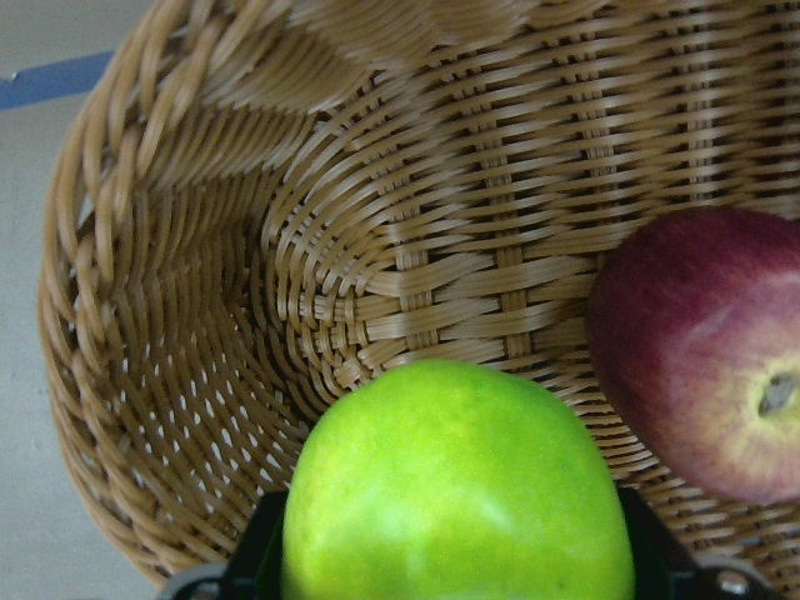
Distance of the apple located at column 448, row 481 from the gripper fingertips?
roughly 2.5 in

